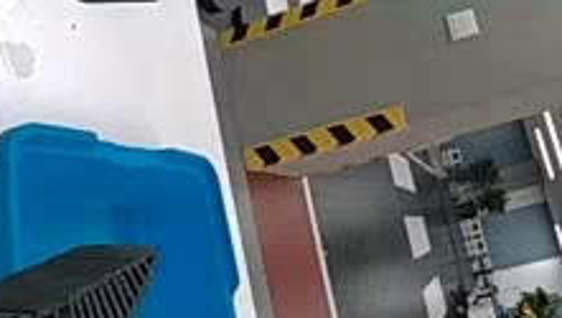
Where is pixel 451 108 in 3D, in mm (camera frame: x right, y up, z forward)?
(752, 223, 2353)

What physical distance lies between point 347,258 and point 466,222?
24.126 ft

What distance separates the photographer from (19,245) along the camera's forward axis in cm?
30.4

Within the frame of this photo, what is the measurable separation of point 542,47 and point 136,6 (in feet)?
6.783

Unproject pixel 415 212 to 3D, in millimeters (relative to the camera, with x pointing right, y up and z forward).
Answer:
(1983, -779, 7972)

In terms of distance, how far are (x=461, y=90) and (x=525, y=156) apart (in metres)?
9.038

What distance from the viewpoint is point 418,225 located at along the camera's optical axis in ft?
25.689

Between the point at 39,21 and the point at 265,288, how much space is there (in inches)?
88.90

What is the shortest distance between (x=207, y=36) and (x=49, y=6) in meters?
2.246

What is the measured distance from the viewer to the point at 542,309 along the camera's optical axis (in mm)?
9459

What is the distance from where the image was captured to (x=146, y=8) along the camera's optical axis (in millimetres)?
636

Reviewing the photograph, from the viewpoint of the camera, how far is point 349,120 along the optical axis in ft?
8.216

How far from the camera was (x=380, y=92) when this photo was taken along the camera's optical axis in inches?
97.06

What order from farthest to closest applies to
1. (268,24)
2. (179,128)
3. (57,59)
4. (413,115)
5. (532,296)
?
(532,296), (268,24), (413,115), (179,128), (57,59)

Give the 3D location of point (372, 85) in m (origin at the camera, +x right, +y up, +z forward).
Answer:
(0.423, 0.338, 2.482)

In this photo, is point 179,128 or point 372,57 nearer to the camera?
point 179,128

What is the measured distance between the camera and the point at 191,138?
66.0cm

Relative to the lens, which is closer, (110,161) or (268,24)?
(110,161)

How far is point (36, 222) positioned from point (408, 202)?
7.381 metres

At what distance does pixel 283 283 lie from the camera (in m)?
2.897

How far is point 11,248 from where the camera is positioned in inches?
11.66

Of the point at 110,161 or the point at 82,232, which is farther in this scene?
the point at 82,232

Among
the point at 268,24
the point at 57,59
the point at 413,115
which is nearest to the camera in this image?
the point at 57,59
